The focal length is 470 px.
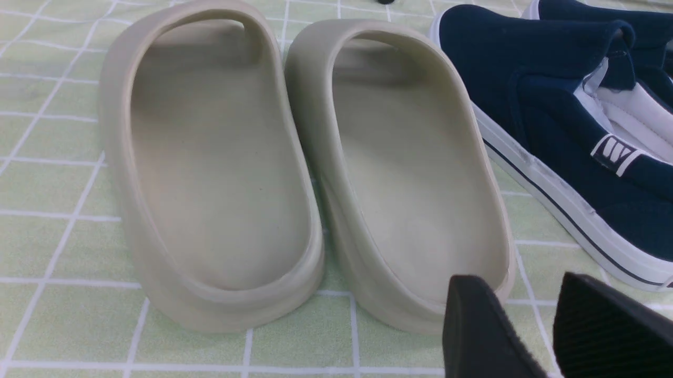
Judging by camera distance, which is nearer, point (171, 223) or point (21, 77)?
point (171, 223)

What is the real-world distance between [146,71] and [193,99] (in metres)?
0.03

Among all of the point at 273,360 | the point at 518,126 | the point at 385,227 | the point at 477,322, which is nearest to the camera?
the point at 477,322

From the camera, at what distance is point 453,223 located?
0.25 m

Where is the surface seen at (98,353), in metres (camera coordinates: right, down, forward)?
(-0.100, 0.066, 0.198)

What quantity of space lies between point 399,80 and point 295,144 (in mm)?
110

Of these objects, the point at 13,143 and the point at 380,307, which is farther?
the point at 13,143

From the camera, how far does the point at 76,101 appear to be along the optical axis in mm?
307

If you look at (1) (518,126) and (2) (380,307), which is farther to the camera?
(1) (518,126)

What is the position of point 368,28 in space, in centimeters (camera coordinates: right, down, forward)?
(1.6, -9.2, 26.1)

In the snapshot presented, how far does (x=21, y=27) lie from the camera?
0.36 metres

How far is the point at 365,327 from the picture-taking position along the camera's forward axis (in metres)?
0.22

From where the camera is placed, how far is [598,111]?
0.949ft

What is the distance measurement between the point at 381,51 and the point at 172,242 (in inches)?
7.44

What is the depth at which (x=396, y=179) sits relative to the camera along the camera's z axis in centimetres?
27.2

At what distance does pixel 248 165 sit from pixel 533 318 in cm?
16.8

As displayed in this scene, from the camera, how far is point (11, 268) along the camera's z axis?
219mm

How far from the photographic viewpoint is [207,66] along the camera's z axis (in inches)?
12.21

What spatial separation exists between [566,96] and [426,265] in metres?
0.14

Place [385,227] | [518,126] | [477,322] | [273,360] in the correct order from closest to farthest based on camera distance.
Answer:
[477,322] → [273,360] → [385,227] → [518,126]

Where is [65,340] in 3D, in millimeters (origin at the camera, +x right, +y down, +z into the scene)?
(-114, 61, 200)

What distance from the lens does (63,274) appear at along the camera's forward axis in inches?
8.69
